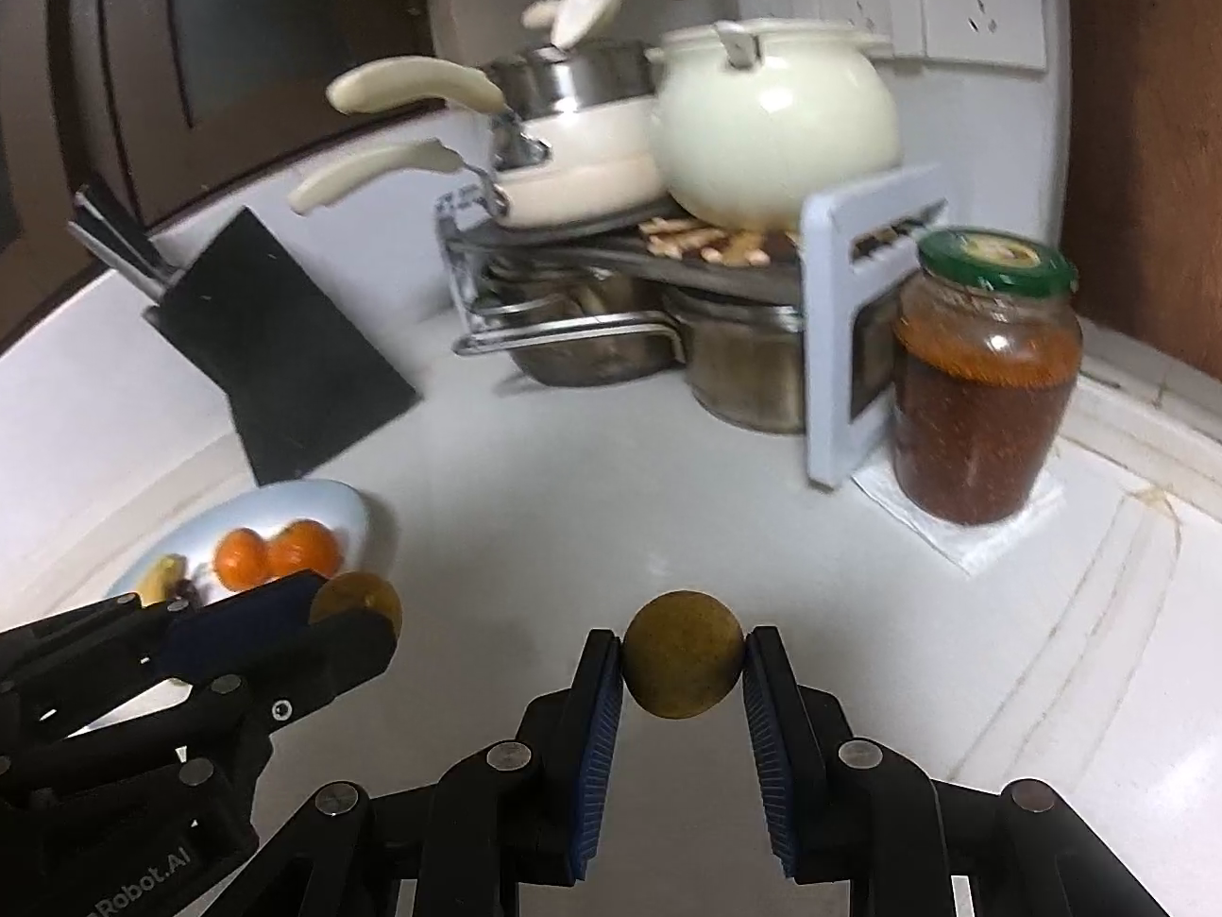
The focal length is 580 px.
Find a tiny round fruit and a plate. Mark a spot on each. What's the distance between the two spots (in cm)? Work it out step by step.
Tiny round fruit: pixel (685, 645), depth ~ 11.2 cm
Plate: pixel (265, 509), depth ~ 37.5 cm
Offset across the image ~ 32.9 cm
Depth offset = 37.5 - 11.2 = 26.3 cm
Distance = sqrt(offset across the image**2 + depth offset**2) = sqrt(32.9**2 + 26.3**2) = 42.1 cm
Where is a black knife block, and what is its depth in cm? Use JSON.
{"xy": [302, 382], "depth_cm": 40.0}
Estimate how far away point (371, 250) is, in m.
0.485
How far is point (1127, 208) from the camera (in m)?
0.224
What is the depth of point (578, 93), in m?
0.347
